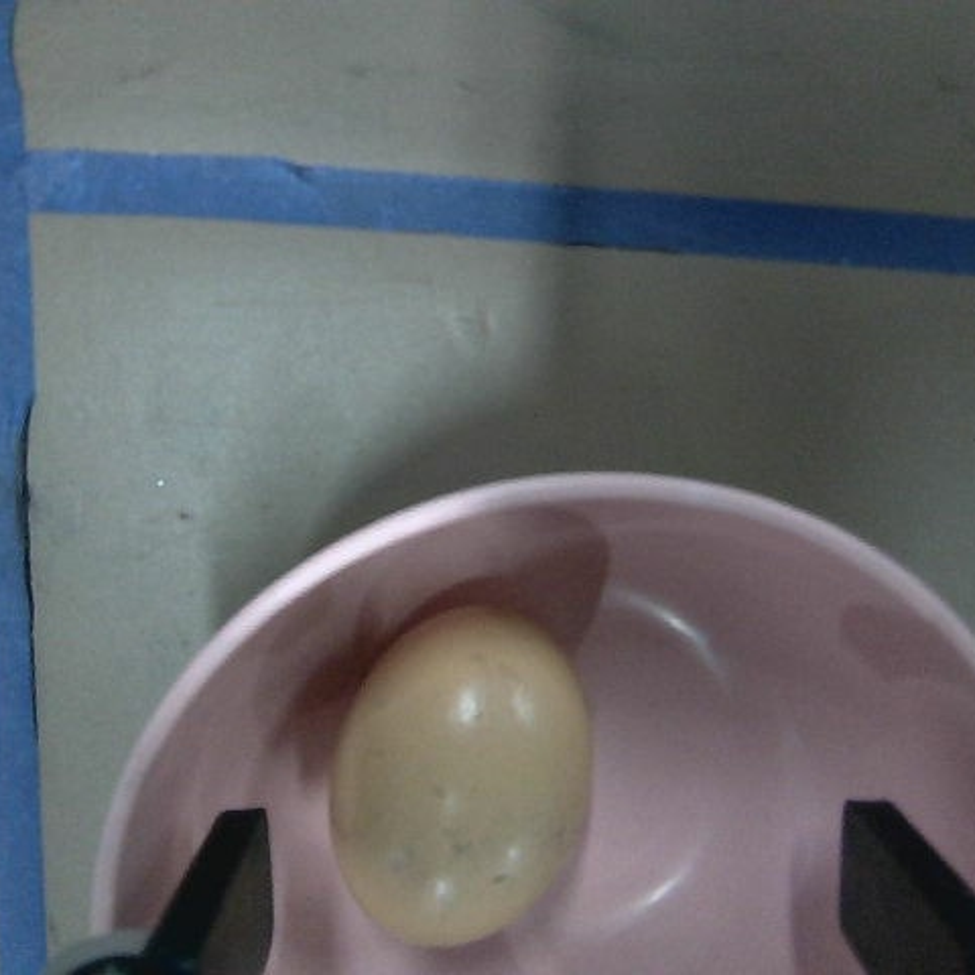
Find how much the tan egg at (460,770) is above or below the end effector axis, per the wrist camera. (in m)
0.016 m up.
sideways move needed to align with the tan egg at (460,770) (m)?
0.015 m to the left.
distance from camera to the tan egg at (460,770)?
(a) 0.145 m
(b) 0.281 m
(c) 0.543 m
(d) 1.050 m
a
